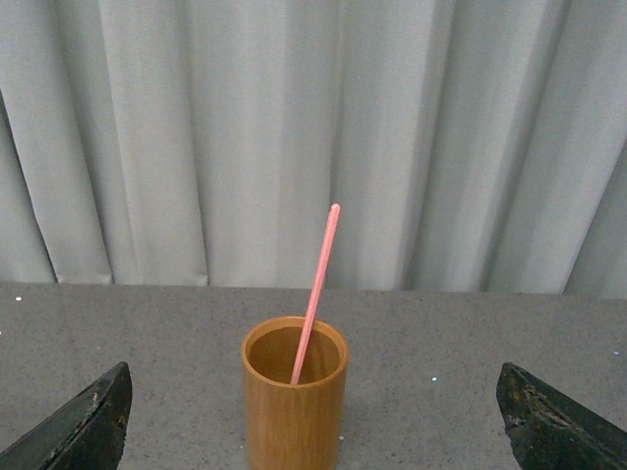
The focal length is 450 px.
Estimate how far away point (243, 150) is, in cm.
56.2
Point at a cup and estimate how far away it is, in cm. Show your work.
Pixel: (292, 419)
Edges: (245, 406), (342, 406)
Span in pixels = 342 − 245 = 97 px
Actual span ≈ 7.4 cm
Depth = focal length × actual span ÷ span in pixels = 450 × 7.4 ÷ 97 = 34.3 cm
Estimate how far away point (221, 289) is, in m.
0.643
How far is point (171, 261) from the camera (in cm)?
63.3
